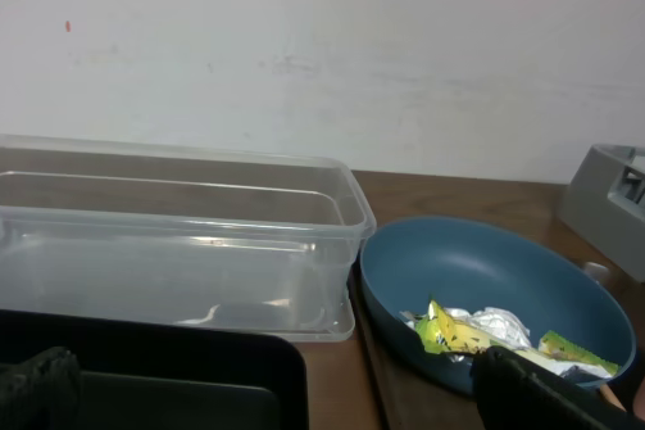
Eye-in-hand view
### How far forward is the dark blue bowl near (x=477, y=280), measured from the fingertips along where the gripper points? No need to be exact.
10 in.

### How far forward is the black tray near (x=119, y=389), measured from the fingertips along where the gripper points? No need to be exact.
5 in.

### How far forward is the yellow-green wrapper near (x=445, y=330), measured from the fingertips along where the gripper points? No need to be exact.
5 in.

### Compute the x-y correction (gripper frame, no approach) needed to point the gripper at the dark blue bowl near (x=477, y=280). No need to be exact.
8 in right, 6 in down.

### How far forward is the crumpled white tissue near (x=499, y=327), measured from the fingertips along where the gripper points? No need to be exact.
7 in.

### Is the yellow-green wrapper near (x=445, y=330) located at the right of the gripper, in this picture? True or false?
True.

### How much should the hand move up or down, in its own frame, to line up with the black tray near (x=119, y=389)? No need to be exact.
6 in down.

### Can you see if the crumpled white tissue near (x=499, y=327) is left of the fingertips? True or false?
False.

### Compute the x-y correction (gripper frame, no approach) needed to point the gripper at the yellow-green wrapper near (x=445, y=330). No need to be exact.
4 in right, 4 in down.

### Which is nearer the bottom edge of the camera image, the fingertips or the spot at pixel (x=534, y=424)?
The spot at pixel (x=534, y=424).

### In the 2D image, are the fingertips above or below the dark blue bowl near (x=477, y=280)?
Below.

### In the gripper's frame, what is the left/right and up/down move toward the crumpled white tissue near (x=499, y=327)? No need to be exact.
6 in right, 5 in down.

